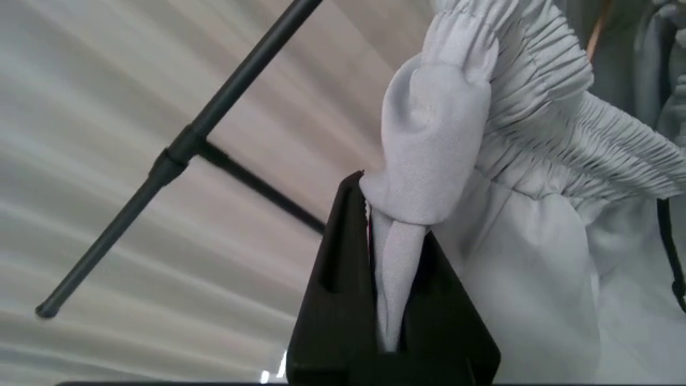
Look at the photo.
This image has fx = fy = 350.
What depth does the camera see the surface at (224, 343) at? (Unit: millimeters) The camera is 1462 mm from the surface at (224, 343).
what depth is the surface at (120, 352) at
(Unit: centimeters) Somewhere near 129.5 cm.
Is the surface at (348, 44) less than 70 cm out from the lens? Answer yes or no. No.
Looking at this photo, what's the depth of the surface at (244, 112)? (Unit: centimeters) Looks like 104.2 cm.
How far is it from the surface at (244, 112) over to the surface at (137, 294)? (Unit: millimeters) ~765 mm
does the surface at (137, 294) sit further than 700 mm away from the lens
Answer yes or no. Yes.
